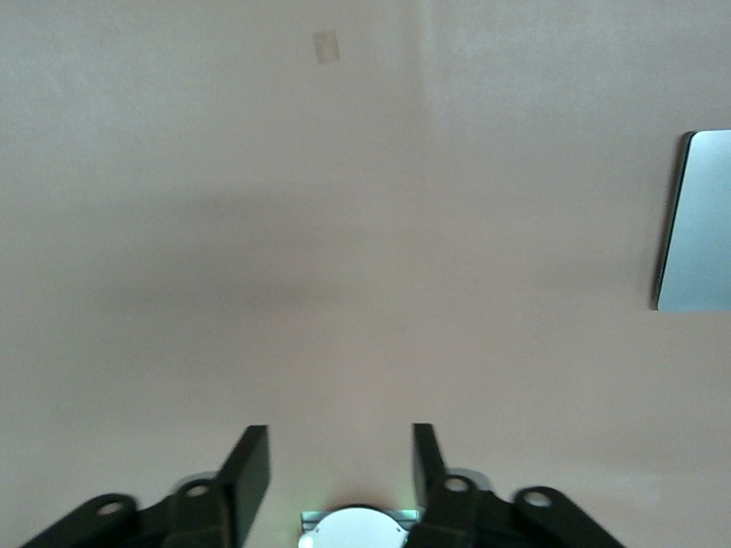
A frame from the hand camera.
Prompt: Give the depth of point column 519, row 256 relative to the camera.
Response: 52.4 centimetres.

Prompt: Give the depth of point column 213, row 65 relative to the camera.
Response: 46.1 centimetres.

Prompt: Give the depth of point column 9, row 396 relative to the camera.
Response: 61.9 centimetres.

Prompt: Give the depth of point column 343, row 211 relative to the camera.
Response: 51.2 centimetres.

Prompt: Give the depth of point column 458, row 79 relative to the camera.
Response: 45.9 centimetres.

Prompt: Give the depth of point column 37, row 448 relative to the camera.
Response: 65.1 centimetres.

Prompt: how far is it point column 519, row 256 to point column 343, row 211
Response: 21.4 centimetres.

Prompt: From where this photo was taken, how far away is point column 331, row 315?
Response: 55.9 centimetres.

